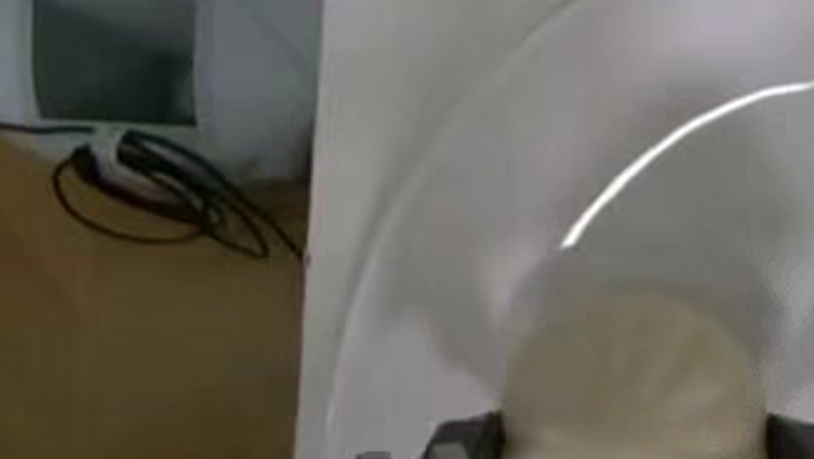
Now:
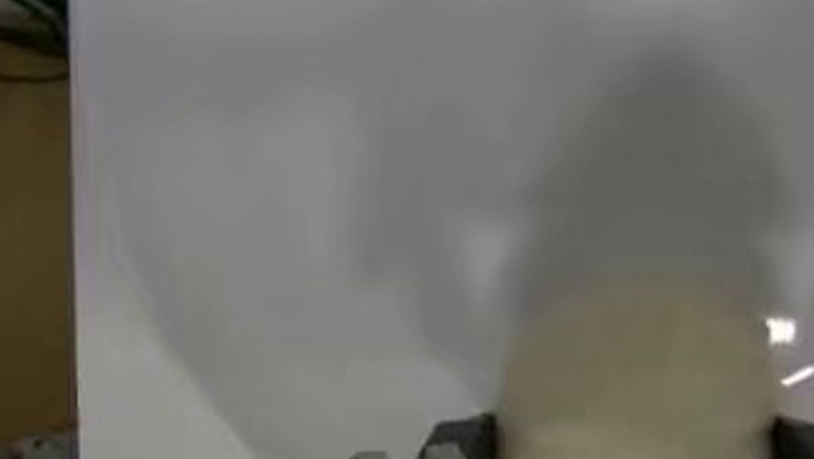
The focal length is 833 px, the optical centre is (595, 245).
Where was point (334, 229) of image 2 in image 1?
out of view
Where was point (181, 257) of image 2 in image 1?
out of view
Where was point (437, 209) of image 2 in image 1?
out of view
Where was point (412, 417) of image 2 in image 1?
out of view
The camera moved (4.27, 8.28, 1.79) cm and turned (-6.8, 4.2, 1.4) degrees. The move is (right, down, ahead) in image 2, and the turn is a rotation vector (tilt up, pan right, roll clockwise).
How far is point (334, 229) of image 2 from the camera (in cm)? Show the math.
Match in image 1: out of view, so can't triangulate
Depth by eye ≈ 24.8 cm
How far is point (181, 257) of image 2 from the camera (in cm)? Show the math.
Match in image 1: out of view, so can't triangulate
Depth by eye ≈ 24.0 cm
